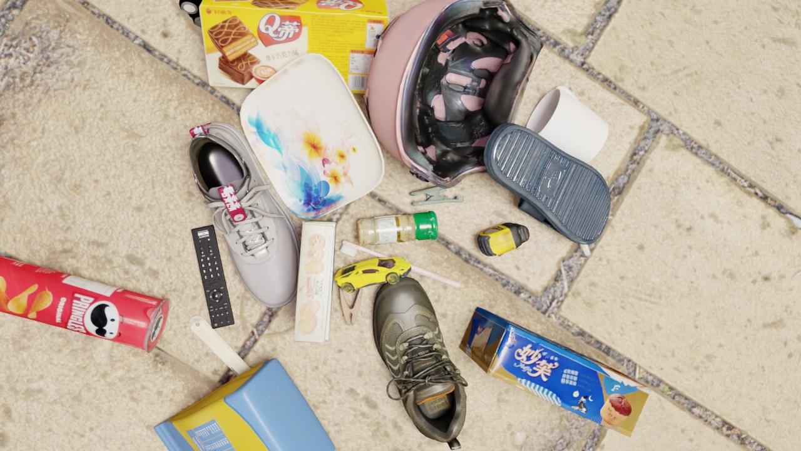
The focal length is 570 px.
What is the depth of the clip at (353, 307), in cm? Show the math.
Edge pixels: (361, 288), (347, 325)
Actual size across the line of sight ≈ 5.4 cm
Size in the image = sqrt((361 - 347)^2 + (325 - 288)^2) = 40 px
Depth = focal length * actual size / size in the image = 570 * 5.4 / 40 = 77.0 cm
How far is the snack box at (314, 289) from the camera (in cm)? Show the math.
Edge pixels: (320, 221), (311, 341)
Actual size across the line of sight ≈ 15.5 cm
Size in the image = sqrt((320 - 311)^2 + (341 - 221)^2) = 120 px
Depth = focal length * actual size / size in the image = 570 * 15.5 / 120 = 73.6 cm
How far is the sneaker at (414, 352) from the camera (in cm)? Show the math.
Edge pixels: (382, 284), (455, 449)
Actual size across the line of sight ≈ 23.7 cm
Size in the image = sqrt((455 - 382)^2 + (449 - 284)^2) = 180 px
Depth = focal length * actual size / size in the image = 570 * 23.7 / 180 = 75.0 cm
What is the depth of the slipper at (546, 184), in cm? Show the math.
Edge pixels: (486, 145), (607, 220)
Actual size across the line of sight ≈ 19.7 cm
Size in the image = sqrt((607 - 486)^2 + (220 - 145)^2) = 142 px
Depth = focal length * actual size / size in the image = 570 * 19.7 / 142 = 79.1 cm
